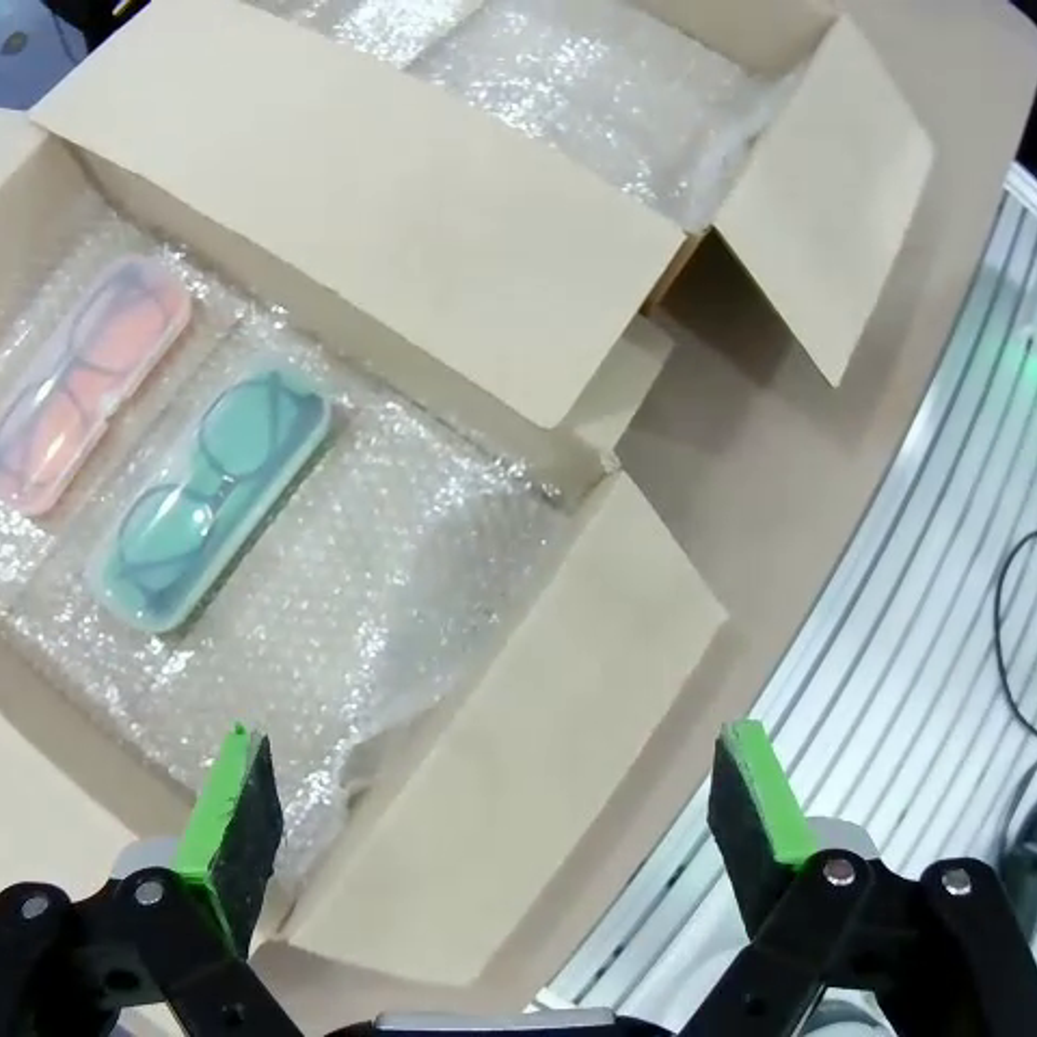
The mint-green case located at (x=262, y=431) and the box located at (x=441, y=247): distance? 13.1 cm
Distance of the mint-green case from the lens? 39.4 cm
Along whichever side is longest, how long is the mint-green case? 15.9 cm
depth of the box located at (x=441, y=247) 35.5 cm
